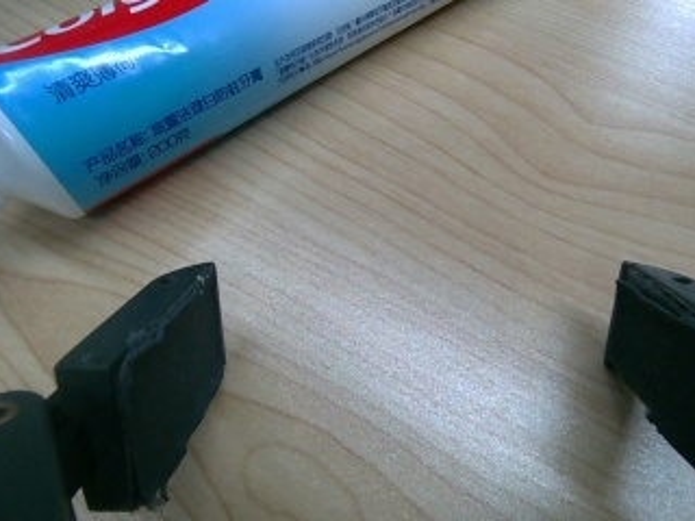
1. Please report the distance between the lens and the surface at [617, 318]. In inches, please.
Depth: 3 inches.
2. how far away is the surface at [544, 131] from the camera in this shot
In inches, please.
I'd say 5 inches.
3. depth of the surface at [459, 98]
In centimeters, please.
Its depth is about 14 centimeters.
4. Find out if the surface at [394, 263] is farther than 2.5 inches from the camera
Yes
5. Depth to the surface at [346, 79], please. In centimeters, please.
I'd estimate 14 centimeters.
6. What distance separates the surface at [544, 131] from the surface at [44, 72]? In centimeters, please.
12 centimeters or so.
